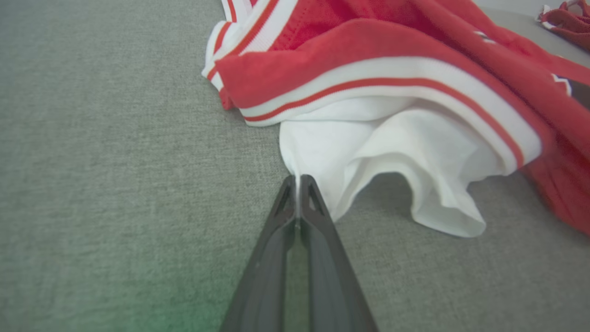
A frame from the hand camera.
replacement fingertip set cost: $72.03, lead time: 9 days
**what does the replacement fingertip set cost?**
The replacement fingertip set costs $72.03.

**How far is point [385, 276] from where the picture was taken?**
9.5 cm.

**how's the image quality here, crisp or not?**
Hazy and a bit soft

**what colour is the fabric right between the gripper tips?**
White

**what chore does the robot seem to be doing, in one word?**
Laundry

**From the camera, how far is point [137, 181]?**
9.5 cm.

**More than 20 cm between the camera and the spot @ [368, 152]? (yes/no)**
No.

